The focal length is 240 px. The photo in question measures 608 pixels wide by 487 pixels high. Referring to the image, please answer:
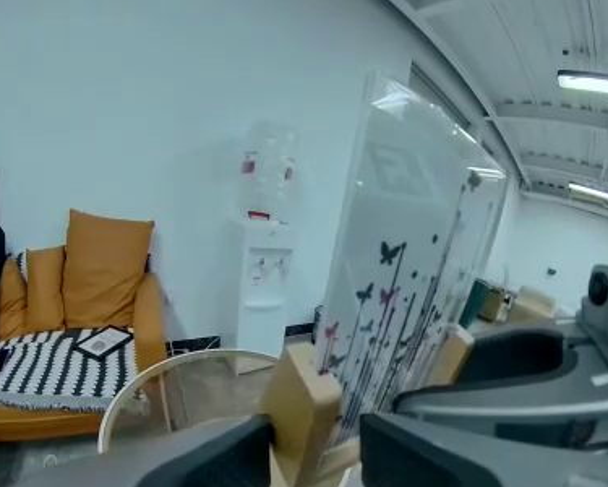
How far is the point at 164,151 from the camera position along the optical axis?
1051mm

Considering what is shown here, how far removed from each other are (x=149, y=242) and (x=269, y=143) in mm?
694

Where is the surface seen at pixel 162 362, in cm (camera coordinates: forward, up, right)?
(59.4, -33.0, -41.2)

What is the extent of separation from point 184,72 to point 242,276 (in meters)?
1.018

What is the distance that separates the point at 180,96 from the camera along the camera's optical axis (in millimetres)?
1037

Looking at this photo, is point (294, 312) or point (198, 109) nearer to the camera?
point (198, 109)

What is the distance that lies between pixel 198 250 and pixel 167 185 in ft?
1.160

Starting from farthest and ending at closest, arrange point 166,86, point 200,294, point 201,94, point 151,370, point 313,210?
point 313,210, point 200,294, point 201,94, point 166,86, point 151,370

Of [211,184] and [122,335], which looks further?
[211,184]

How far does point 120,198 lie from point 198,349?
917 millimetres

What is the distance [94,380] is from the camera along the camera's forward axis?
0.531 metres

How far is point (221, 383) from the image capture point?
0.699 m

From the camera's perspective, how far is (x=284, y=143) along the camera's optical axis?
3.589 ft

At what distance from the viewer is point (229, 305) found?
1248 millimetres

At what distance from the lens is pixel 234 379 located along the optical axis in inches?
28.10

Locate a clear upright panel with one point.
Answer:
(409,262)

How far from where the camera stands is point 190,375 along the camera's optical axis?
2.151ft

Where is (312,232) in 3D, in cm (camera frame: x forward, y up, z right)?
(156.1, 6.8, 5.1)
